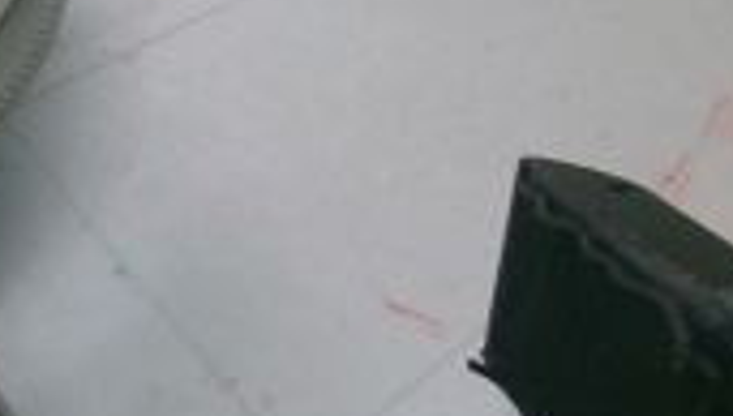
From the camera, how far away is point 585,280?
0.10 metres

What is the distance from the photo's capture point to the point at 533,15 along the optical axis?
0.24m

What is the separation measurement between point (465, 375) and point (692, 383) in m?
0.09

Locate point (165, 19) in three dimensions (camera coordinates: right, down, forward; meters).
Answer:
(-0.045, -0.041, 0.205)

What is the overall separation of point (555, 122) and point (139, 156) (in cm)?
9.6

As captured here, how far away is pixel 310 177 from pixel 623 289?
10.6 cm

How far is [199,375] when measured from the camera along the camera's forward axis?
0.16m

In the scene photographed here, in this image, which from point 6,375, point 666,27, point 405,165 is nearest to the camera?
point 6,375

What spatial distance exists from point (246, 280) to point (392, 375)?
0.03 metres

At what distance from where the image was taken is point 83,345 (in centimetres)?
15.5

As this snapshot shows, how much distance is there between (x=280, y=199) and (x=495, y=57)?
0.235 feet

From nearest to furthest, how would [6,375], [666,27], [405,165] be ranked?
[6,375], [405,165], [666,27]

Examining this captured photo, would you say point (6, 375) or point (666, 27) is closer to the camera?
point (6, 375)

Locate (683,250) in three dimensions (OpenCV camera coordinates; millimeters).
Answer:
(29, 4, 96)

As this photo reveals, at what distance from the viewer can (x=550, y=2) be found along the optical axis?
25.0cm

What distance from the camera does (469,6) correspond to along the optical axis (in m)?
0.24

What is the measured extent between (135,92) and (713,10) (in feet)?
0.52

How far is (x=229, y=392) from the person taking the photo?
15.9cm

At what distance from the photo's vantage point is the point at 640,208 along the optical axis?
0.345 feet

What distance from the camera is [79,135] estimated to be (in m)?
0.18

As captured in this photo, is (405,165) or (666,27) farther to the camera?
(666,27)

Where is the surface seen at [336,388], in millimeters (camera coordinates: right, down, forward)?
(-6, 32, 167)
